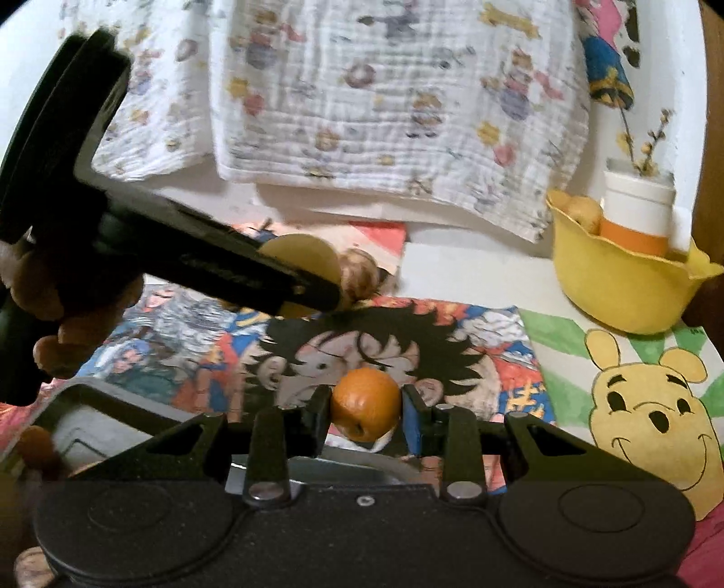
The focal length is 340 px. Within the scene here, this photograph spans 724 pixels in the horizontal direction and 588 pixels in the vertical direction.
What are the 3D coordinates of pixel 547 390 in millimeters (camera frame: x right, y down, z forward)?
(134, 58, 221)

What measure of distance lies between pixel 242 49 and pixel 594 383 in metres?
0.50

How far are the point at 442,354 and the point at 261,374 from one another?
0.14 metres

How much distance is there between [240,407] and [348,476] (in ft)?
0.31

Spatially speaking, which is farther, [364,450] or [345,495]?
[364,450]

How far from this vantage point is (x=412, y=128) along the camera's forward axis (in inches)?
13.82

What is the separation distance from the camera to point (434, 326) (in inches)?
11.43

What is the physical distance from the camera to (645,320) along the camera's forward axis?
24.3cm

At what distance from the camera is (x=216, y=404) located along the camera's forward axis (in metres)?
0.22

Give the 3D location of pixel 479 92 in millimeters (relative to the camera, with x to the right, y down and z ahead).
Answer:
(126, -245, 305)

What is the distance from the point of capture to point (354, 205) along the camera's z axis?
42.7 centimetres

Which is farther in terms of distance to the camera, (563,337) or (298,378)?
(563,337)

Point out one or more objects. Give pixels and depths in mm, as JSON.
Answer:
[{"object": "brown fruit", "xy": [362, 274], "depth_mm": 314}, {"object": "yellow fruit", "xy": [302, 256], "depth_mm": 200}, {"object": "spiky-haired poster", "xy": [394, 335], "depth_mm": 281}]

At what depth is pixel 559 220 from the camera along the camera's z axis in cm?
28.9

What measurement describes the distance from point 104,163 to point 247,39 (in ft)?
1.32

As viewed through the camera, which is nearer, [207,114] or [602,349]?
[602,349]

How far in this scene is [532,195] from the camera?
35.3cm

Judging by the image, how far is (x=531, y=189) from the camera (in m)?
0.35
